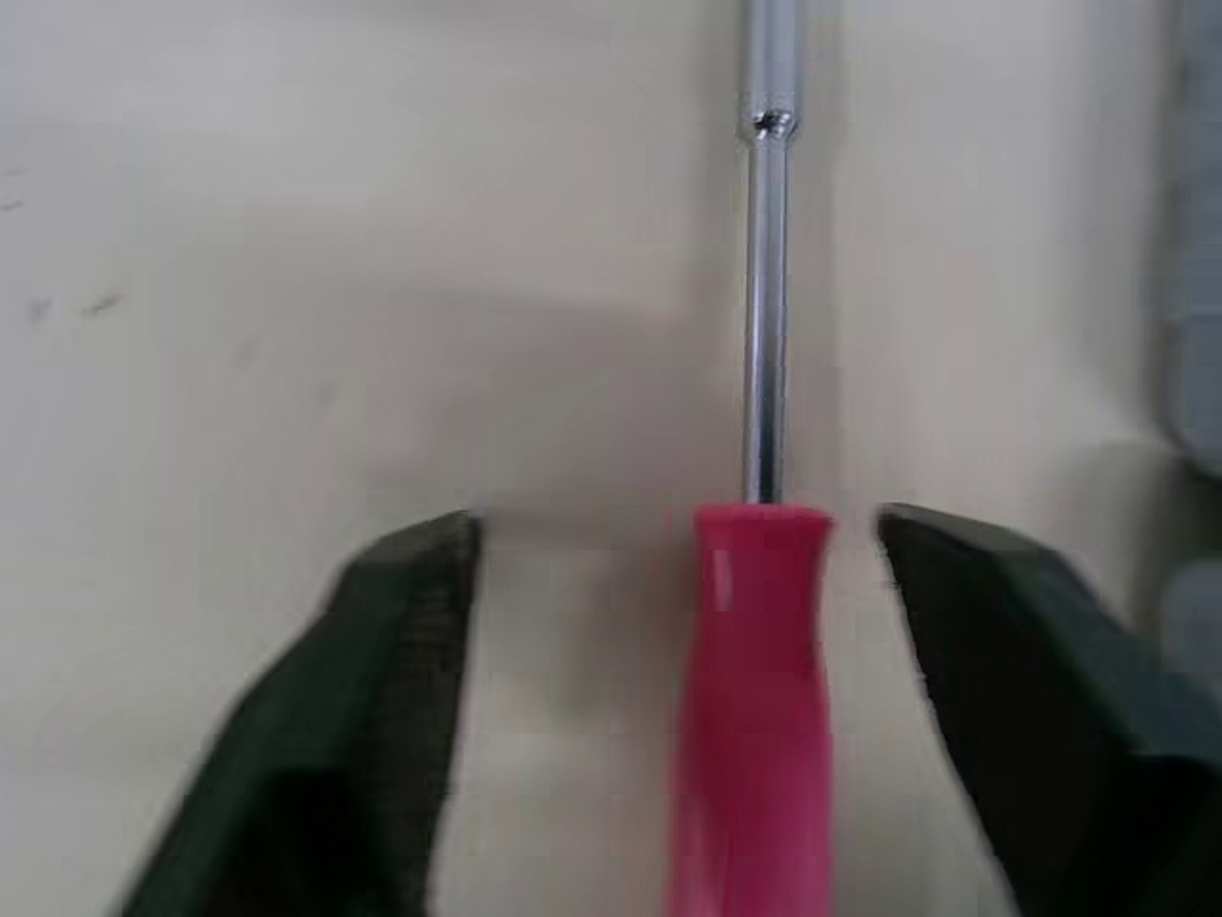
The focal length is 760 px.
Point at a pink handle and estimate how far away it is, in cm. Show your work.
Location: (753, 763)
Opposite edges: (683, 710), (826, 711)
Size in the image = sqrt((826 - 683)**2 + (711 - 710)**2) = 143 px
True size ~ 1.8 cm
Distance = focal length * true size / size in the image = 760 * 1.8 / 143 = 9.6 cm
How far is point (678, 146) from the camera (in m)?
0.115
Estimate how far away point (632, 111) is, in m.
0.114
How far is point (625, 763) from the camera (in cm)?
10.3
